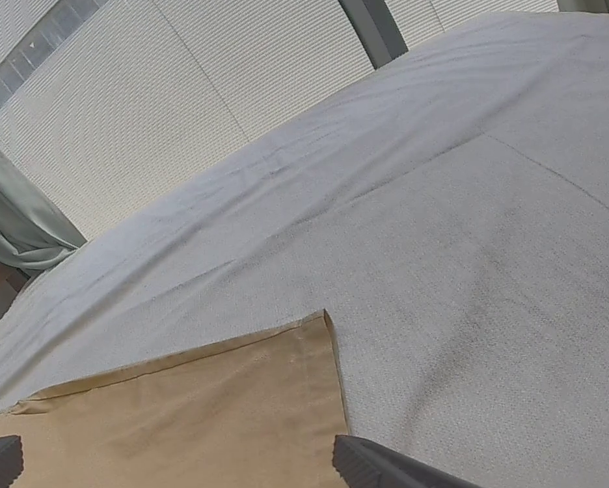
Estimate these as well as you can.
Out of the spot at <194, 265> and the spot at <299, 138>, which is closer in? The nearer one is the spot at <194, 265>.
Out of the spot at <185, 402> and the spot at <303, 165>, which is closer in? The nearer one is the spot at <185, 402>.
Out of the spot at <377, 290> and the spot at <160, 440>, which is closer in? The nearer one is the spot at <160, 440>.
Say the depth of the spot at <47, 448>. Its depth is about 23.4 cm.
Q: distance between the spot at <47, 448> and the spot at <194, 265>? I'd say 31.7 cm.
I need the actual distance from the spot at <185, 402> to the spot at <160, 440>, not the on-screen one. About 3.6 cm apart.
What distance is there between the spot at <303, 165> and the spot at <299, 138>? Close to 18.6 cm.
